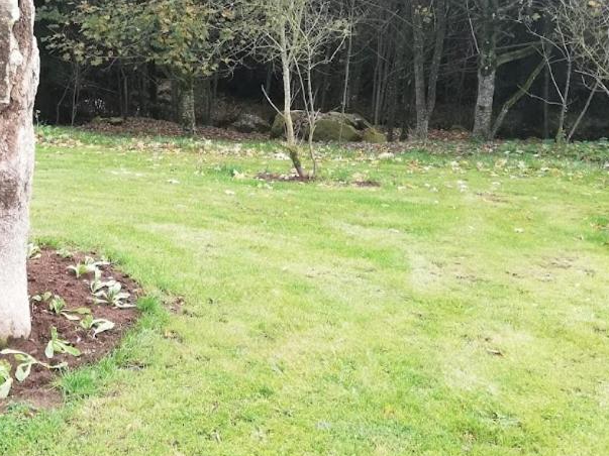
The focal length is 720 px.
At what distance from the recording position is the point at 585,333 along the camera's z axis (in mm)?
5551

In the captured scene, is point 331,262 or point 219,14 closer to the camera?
point 331,262

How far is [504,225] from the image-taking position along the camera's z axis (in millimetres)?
9035

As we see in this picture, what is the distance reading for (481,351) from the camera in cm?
503

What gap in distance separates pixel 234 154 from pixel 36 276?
1029 cm

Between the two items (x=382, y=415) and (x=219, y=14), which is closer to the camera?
(x=382, y=415)

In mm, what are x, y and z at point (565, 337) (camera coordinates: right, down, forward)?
(1819, 771, 5448)

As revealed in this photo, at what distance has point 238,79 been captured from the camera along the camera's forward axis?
28.8 metres

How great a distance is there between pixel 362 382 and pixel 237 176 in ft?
23.4

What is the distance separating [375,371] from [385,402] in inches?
14.3

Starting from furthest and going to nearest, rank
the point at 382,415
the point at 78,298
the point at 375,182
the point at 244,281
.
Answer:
the point at 375,182 → the point at 244,281 → the point at 78,298 → the point at 382,415

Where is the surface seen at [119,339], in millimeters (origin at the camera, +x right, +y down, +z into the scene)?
(-1177, 715, 4496)

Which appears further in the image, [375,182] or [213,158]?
[213,158]

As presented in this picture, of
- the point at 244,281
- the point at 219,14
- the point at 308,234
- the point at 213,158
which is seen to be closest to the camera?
the point at 244,281

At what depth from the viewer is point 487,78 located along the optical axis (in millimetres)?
21151

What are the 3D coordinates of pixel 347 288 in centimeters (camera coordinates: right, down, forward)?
(34, 49, 605)

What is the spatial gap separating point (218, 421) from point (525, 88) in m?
21.2

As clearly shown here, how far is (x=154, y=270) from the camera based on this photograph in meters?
5.69

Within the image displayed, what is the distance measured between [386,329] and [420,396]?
98 cm

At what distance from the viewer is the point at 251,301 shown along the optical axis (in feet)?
17.9

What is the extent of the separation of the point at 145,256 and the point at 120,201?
2.59 m

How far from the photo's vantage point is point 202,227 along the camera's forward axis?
744cm

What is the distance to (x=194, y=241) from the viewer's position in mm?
6821
